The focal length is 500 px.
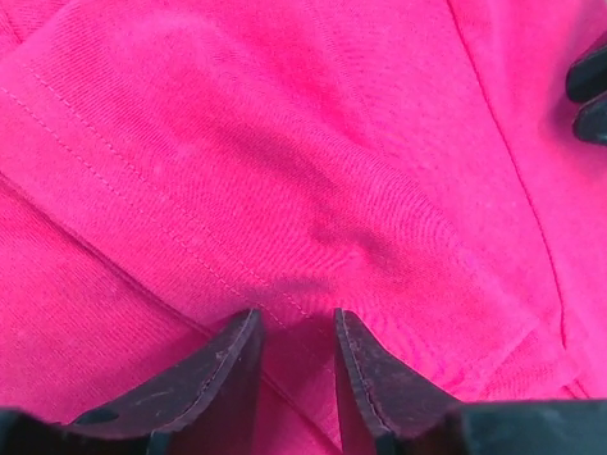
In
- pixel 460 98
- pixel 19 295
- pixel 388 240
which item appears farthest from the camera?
pixel 460 98

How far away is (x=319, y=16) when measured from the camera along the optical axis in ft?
0.544

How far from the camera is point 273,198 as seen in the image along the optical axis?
0.510 ft

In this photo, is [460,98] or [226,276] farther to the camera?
[460,98]

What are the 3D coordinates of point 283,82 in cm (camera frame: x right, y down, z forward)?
(-0.6, -4.5, 16.1)

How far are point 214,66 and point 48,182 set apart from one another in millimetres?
57

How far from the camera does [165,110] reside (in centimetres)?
14.7

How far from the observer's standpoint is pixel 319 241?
158mm

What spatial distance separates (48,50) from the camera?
5.48 inches

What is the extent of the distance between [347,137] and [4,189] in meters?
0.101

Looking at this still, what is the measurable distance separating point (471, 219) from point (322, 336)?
2.72 inches

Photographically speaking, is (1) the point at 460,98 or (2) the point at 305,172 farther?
(1) the point at 460,98

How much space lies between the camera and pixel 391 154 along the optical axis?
0.171m

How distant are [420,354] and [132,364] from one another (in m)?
0.092

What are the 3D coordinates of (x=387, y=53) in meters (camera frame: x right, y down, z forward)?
(0.029, -0.059, 0.174)

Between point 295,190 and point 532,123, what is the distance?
0.328ft

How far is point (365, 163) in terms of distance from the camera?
0.527 ft

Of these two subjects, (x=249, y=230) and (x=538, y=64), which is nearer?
(x=249, y=230)

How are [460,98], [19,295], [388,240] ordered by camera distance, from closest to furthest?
[19,295], [388,240], [460,98]

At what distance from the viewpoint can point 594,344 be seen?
0.191 metres

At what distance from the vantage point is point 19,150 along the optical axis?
137 millimetres

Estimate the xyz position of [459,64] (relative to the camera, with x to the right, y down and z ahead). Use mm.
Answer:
(56, -58, 182)

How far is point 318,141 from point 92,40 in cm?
6.9
